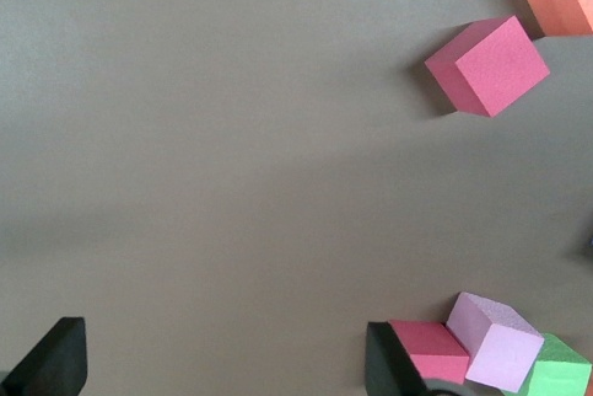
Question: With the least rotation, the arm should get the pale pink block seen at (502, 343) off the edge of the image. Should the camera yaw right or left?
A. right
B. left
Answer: B. left

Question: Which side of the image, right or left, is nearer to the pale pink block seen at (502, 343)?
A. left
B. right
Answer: B. right

